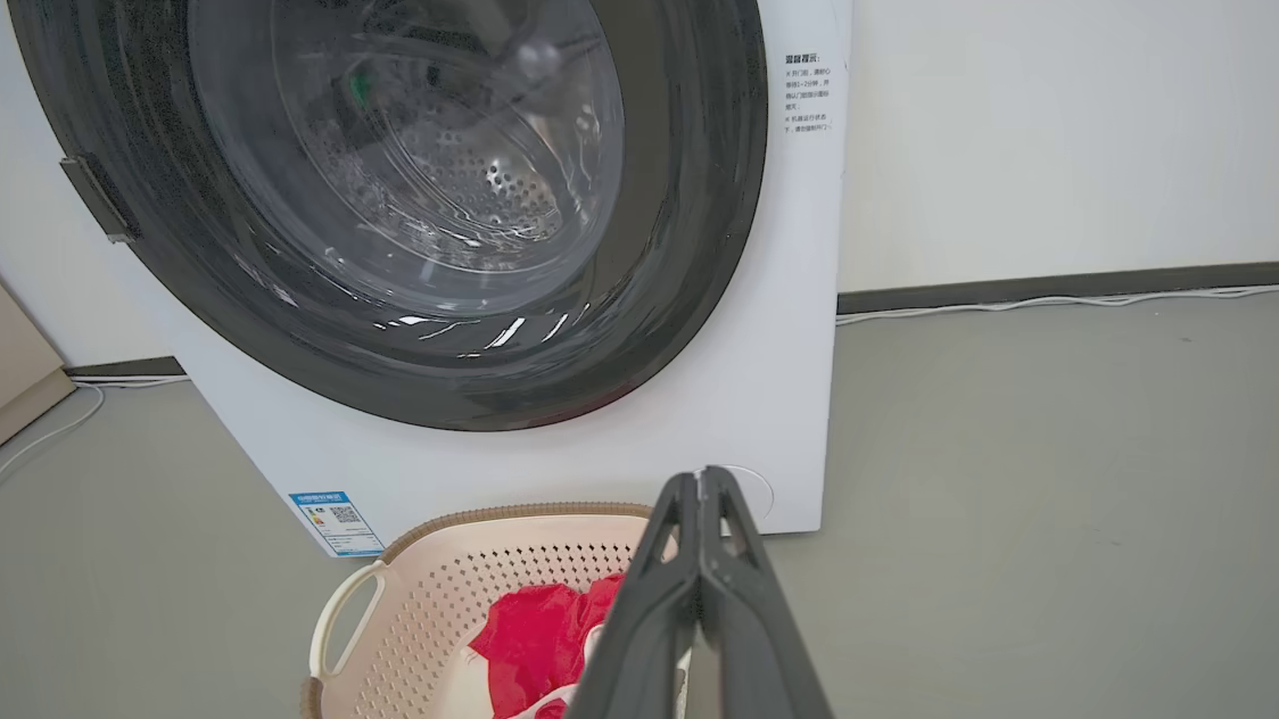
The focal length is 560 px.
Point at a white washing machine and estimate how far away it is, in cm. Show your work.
Pixel: (465, 193)
Edges: (123, 268), (835, 268)
Apparent size = 835 − 123 = 712 px
Real size ≈ 60.6 cm
Depth = focal length × real size / apparent size = 560 × 60.6 / 712 = 47.7 cm
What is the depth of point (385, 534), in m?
0.67
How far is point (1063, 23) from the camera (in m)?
0.79
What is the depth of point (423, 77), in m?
0.42
